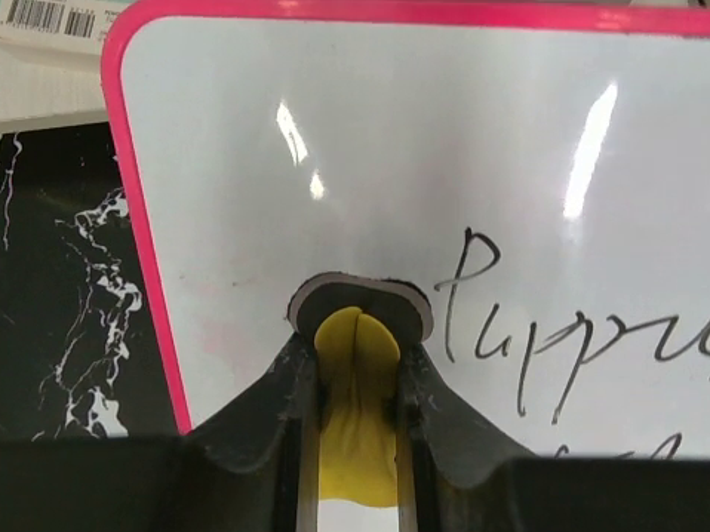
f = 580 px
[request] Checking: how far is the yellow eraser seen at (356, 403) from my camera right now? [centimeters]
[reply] The depth is 12.9 cm.
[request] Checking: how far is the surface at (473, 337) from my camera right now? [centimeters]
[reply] The depth is 18.0 cm.
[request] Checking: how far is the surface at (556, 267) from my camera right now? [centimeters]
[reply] The depth is 16.5 cm.
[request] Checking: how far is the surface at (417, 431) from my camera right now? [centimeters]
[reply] The depth is 8.7 cm.
